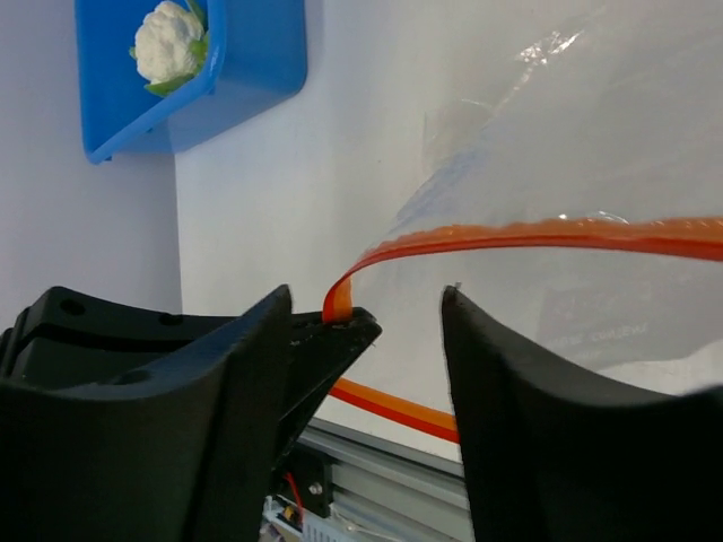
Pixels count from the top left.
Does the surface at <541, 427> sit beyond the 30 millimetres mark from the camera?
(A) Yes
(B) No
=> A
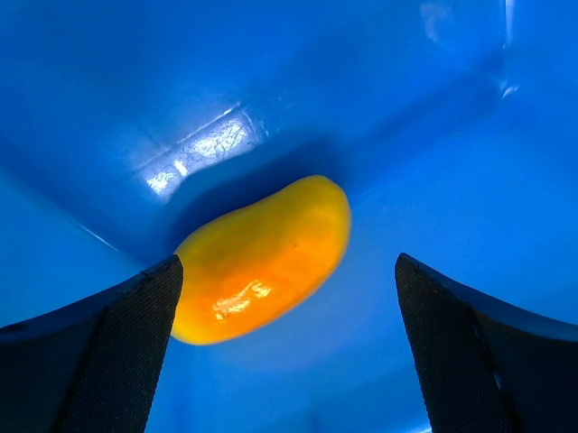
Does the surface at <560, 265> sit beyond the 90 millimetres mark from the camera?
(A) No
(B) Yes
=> B
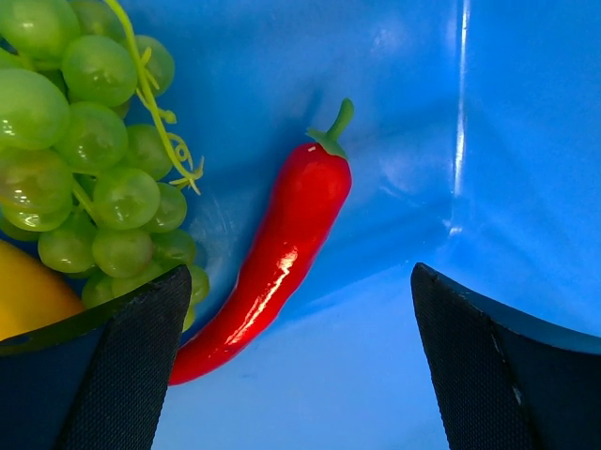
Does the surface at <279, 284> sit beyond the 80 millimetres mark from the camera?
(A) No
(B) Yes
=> B
